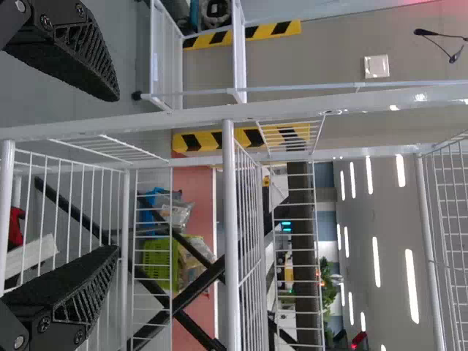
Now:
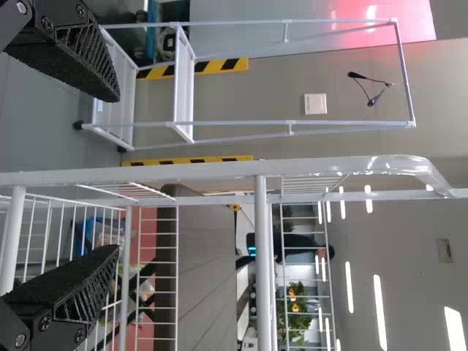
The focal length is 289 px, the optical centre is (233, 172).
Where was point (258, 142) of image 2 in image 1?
hidden
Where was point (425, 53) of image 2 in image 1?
out of view
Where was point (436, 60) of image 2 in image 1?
out of view
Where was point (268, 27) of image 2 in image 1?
out of view
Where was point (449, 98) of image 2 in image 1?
out of view
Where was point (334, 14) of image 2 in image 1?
out of view
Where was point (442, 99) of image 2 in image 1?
out of view
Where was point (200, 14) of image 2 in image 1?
out of view
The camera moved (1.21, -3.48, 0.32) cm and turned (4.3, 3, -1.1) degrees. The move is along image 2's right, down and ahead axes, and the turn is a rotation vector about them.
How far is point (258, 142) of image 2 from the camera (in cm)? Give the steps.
In image 1: hidden, so can't triangulate
Depth ~ 160.2 cm
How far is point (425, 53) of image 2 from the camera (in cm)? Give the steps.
In image 1: out of view, so can't triangulate
Depth ~ 156.3 cm
